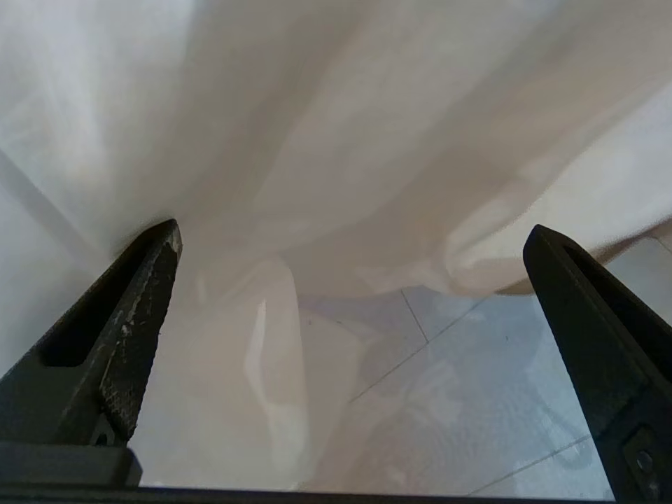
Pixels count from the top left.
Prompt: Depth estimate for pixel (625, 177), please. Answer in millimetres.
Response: Approximately 217 millimetres

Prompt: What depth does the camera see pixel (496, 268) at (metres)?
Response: Approximately 0.249 metres

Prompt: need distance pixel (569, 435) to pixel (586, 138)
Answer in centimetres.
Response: Approximately 43.0 centimetres

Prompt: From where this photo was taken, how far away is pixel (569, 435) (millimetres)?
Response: Approximately 521 millimetres

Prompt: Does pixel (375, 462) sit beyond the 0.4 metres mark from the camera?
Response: Yes

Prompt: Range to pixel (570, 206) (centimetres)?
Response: Approximately 22.8 centimetres

